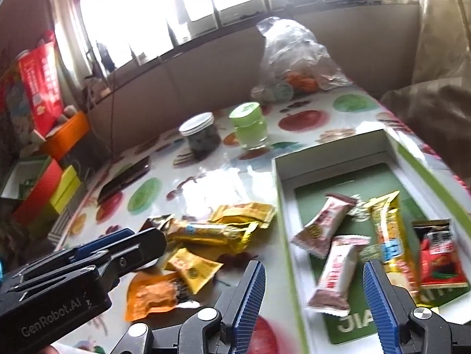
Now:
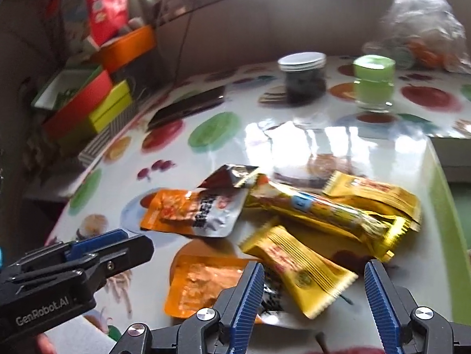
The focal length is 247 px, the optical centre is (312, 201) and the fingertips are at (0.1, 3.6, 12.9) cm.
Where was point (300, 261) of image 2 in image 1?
[189, 263]
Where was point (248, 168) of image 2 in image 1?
[164, 216]
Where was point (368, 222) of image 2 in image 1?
[228, 230]
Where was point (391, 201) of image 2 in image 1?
[246, 213]
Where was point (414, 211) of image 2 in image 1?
[267, 215]
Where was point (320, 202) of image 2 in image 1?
[200, 226]
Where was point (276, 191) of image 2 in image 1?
[177, 226]
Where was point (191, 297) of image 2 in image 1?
[139, 307]
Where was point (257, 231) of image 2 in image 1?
[170, 255]
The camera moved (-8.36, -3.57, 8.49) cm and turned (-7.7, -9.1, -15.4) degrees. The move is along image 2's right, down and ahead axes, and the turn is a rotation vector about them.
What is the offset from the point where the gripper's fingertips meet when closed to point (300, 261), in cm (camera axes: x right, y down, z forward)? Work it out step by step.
In image 1: (189, 263)
Lens distortion: too large to triangulate
Depth by eye ≈ 14.9 cm
Right of the camera = (x − centre x) × depth / focal length = (300 − 312) × 14.9 / 247 = -0.7 cm
Down from the camera = (y − centre y) × depth / focal length = (261 − 201) × 14.9 / 247 = 3.6 cm
Offset = (right, down, depth) − fingertips = (-0.7, 3.6, 14.9) − (0.1, 3.6, 12.9) = (-0.8, 0.0, 2.0) cm
Between the fingers? no
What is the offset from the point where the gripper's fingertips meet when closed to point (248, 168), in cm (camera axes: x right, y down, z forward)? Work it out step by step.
In image 1: (164, 216)
Lens distortion: too large to triangulate
Depth by eye ≈ 23.0 cm
Right of the camera ≈ -6.1 cm
Down from the camera ≈ -3.2 cm
Offset = (right, down, depth) − fingertips = (-6.1, -3.2, 23.0) − (0.1, 3.6, 12.9) = (-6.2, -6.8, 10.1) cm
Between the fingers? no
